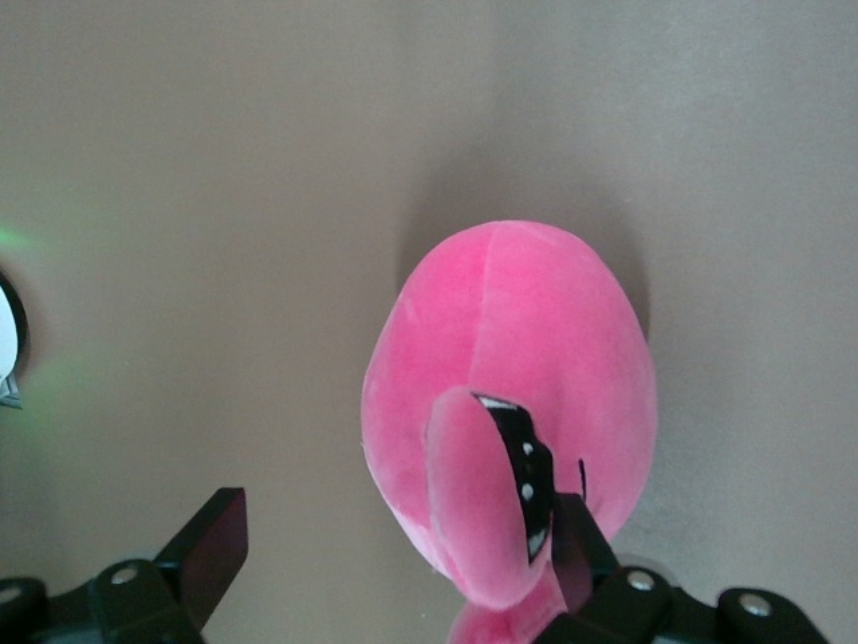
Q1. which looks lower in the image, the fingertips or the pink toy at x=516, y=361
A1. The fingertips

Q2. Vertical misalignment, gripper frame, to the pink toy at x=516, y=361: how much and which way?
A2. Up 4.6 centimeters

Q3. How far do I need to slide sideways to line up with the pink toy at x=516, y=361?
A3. Right 4.3 centimeters

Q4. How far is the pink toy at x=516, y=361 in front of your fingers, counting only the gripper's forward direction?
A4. About 4.0 centimeters

